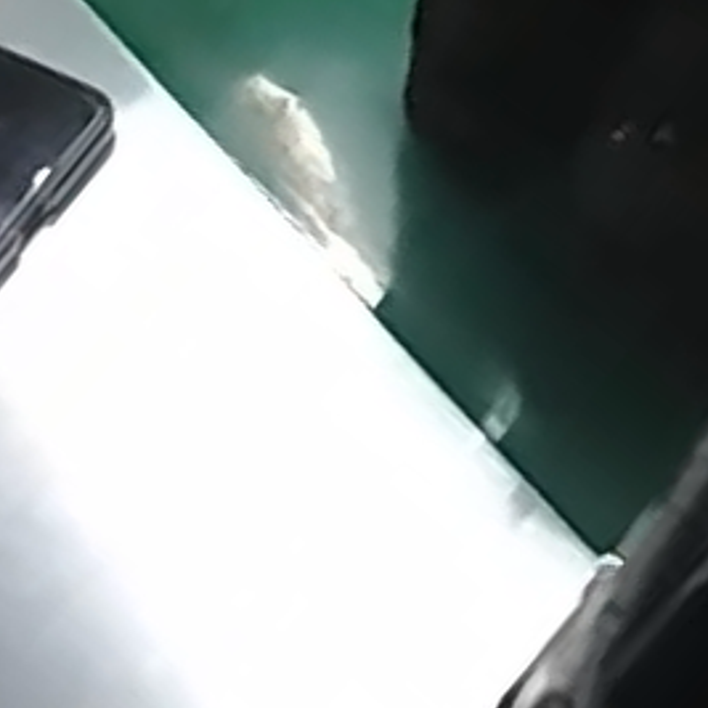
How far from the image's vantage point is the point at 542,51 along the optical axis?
24.11 inches

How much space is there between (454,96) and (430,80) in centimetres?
2.1

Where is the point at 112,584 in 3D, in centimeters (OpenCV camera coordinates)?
(-8.6, 8.1, 56.7)

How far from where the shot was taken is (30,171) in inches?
24.94

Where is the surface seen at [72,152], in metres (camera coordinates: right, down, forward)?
(-0.115, -0.082, 0.640)

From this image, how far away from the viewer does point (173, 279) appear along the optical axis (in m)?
0.715

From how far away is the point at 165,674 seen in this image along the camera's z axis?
557 mm

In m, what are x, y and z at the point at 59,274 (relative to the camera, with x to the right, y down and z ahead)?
(-0.123, -0.033, 0.659)

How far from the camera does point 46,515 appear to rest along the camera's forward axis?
0.572 meters

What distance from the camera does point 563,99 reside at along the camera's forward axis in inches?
24.04

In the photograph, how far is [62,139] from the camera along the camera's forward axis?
2.100 ft

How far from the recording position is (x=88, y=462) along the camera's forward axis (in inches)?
23.50

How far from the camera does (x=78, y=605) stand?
21.95 inches
